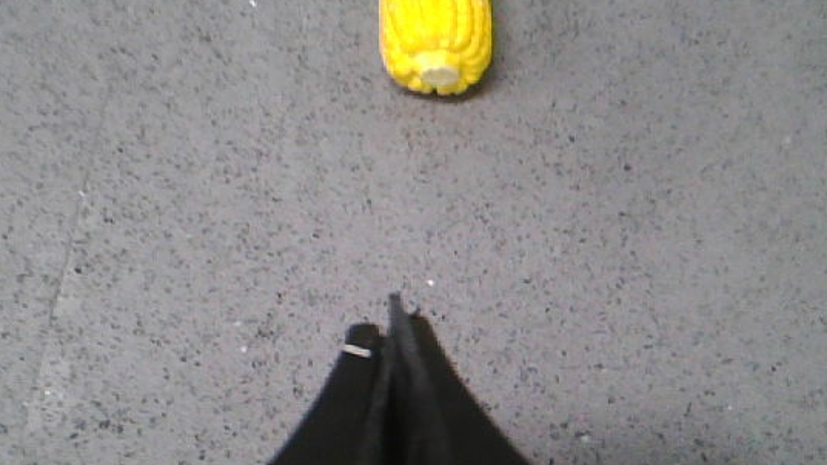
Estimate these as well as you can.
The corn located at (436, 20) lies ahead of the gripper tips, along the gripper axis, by 23 cm.
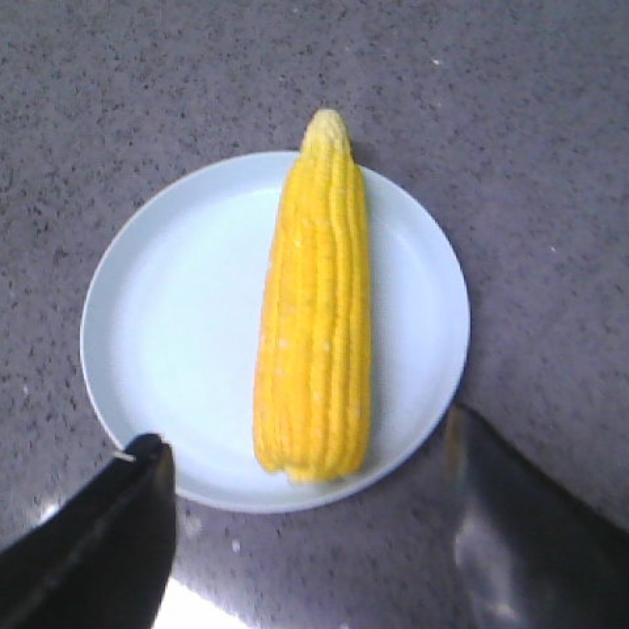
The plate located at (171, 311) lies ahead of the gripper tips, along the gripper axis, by 21 cm.
